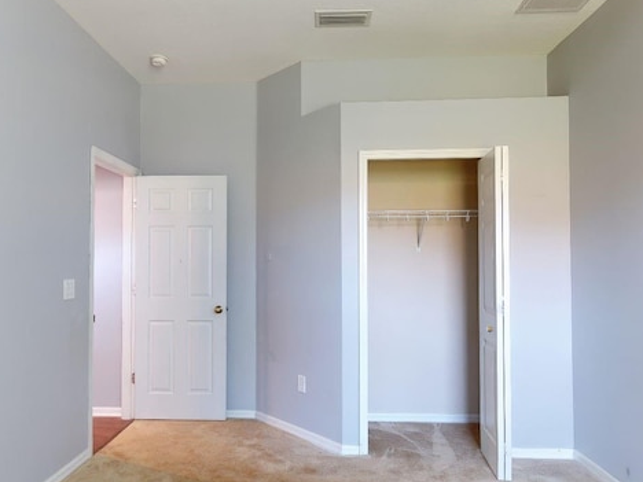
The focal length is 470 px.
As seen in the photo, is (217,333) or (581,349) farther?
(217,333)

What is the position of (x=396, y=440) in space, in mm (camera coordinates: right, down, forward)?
(548, 1475, 3500)

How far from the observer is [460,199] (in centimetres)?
397

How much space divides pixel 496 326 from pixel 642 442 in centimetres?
91

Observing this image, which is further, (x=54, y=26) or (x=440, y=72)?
(x=440, y=72)

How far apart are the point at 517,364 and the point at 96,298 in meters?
3.41

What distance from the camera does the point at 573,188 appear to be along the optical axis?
325cm

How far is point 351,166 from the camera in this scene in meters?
3.29

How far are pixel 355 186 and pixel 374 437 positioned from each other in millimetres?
1879

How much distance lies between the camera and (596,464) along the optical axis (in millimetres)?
2989

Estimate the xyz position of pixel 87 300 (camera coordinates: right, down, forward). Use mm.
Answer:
(-1593, 402, 3091)

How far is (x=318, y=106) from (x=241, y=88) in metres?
0.84

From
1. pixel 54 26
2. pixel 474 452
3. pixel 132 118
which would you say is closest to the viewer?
pixel 54 26

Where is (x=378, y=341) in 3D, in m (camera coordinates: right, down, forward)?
(0.47, 0.84, 3.98)

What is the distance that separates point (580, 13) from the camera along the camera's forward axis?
10.1 feet

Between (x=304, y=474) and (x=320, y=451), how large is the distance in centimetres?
39

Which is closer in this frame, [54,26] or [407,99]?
[54,26]

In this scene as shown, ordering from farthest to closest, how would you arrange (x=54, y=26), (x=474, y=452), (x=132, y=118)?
(x=132, y=118), (x=474, y=452), (x=54, y=26)

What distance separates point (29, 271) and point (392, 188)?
2.74 meters

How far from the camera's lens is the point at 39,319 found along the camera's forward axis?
2.55 m

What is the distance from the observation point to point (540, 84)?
3.69 metres

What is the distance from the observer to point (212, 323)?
3.88m

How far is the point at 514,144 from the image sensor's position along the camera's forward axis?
130 inches
